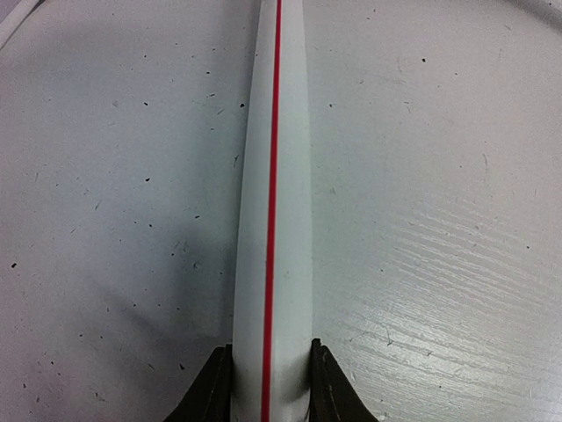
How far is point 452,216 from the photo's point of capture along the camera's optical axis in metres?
0.11

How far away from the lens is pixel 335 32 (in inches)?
6.22

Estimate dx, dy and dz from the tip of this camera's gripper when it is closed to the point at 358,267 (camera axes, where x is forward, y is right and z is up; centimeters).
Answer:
(1.3, 3.1, 2.9)

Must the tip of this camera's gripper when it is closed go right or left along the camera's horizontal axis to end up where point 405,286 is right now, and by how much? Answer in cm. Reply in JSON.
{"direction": "right", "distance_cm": 4.9}

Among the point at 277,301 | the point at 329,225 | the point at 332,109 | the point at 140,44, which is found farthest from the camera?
the point at 140,44

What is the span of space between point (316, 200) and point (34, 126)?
202mm

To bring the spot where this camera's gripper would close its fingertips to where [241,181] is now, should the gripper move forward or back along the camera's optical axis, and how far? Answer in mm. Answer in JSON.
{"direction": "forward", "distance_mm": 30}

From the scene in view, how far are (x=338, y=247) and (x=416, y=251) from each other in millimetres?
31

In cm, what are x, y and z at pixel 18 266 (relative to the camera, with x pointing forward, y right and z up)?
(12.2, -14.1, -3.4)

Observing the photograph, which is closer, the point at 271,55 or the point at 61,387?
the point at 61,387

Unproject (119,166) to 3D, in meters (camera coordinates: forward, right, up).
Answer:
(0.136, -0.077, 0.019)

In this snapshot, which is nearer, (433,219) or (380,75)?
(433,219)

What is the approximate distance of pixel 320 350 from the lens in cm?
8.8

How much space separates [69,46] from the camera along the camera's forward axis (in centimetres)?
19.9

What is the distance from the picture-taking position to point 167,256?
116 millimetres

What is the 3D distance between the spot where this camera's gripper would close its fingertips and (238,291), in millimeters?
26

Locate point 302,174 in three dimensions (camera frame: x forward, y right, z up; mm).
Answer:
(118, 12, 12)

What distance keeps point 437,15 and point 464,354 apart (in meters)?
0.21

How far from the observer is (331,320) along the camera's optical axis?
3.95 inches

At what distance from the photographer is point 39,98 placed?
6.91 inches

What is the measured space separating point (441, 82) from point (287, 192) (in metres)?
0.11

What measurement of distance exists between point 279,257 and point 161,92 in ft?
0.38

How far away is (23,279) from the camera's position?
11.9 cm

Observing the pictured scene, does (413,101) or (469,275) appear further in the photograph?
(413,101)

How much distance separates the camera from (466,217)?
108mm

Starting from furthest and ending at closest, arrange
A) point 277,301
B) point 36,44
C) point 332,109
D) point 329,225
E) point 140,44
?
point 36,44 → point 140,44 → point 332,109 → point 329,225 → point 277,301

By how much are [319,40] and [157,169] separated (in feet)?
0.38
